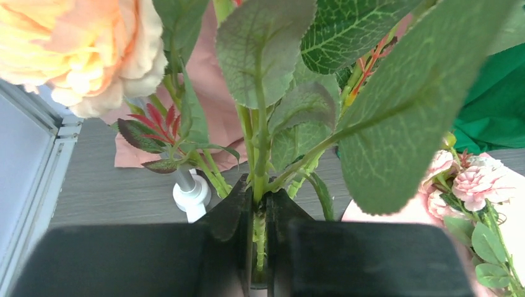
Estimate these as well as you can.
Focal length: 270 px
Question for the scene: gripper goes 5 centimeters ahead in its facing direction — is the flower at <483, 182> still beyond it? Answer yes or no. Yes.
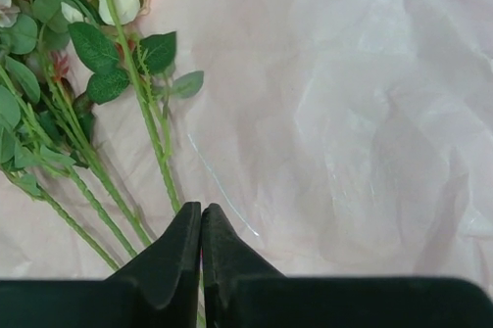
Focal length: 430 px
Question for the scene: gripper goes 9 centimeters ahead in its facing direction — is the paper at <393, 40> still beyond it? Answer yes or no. Yes.
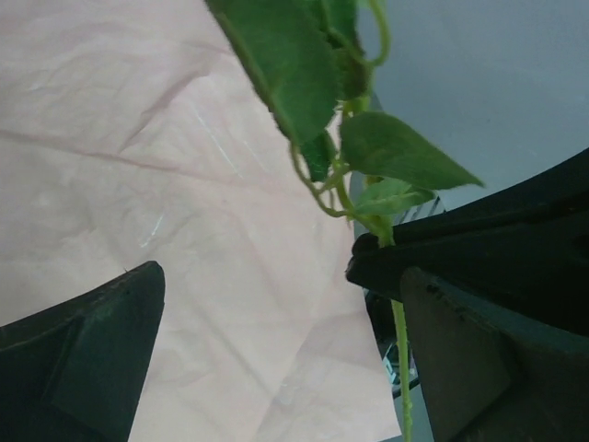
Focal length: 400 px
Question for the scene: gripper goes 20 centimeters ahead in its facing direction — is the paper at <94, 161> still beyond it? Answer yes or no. No.
